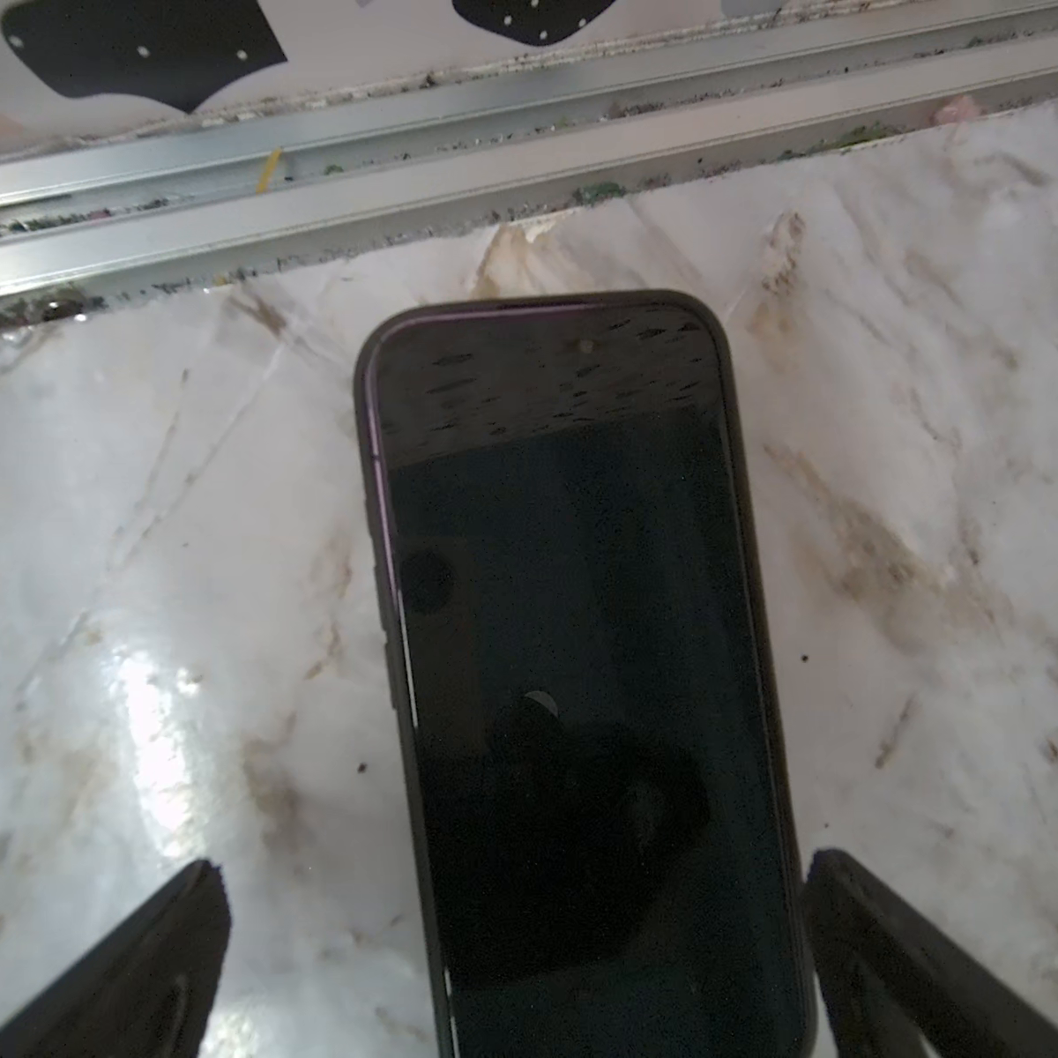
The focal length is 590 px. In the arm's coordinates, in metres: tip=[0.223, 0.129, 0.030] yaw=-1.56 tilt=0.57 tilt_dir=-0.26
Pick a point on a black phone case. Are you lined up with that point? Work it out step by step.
Black phone case: at (427, 894)
Where the gripper would land: (489, 853)
Gap right in the picture ≈ -0.012 m
Gap up in the picture ≈ -0.007 m
Picture right, in the arm's axes = (cos(yaw), sin(yaw)) = (cos(-1.56), sin(-1.56)) = (0.011, -1.000)
Picture up, in the arm's axes = (-sin(yaw), cos(yaw)) = (1.000, 0.011)
Move = gap right × picture right + gap up × picture up = -0.012 × (0.011, -1.000) + (-0.007) × (1.000, 0.011) = (-0.007, 0.012) m
Target = tip + move = (0.223, 0.129) + (-0.007, 0.012) = (0.216, 0.141) m
Length of the move = √((-0.007)² + 0.012²) = 0.014 m
Lined up (within 0.02 m)? 0.014 < 0.02, so yes
